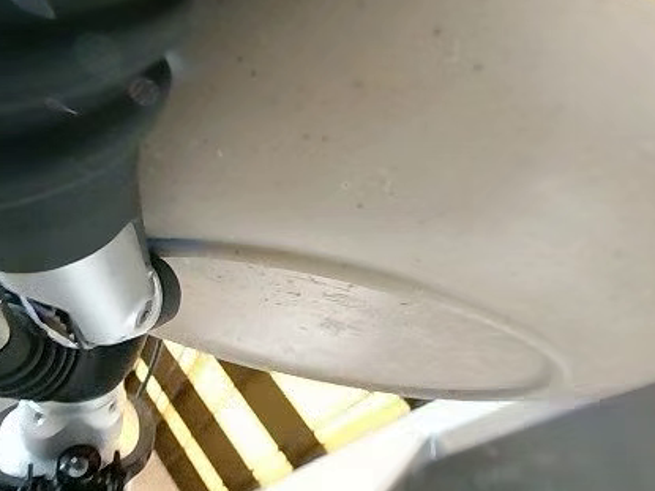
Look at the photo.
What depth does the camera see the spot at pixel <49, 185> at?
0.072 m

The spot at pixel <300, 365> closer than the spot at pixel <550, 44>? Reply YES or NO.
NO

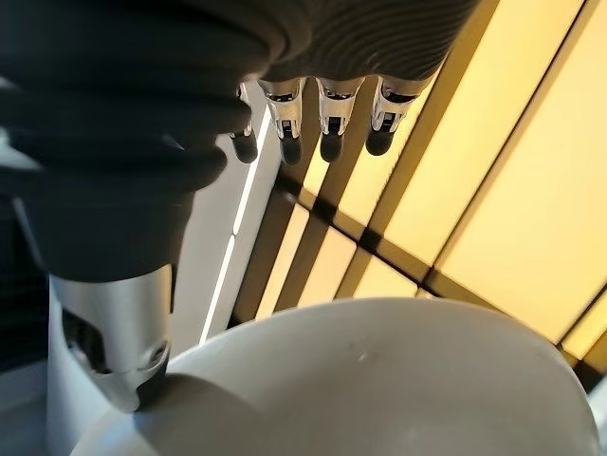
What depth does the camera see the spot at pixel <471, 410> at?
0.109 m

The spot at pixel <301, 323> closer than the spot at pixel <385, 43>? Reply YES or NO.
NO

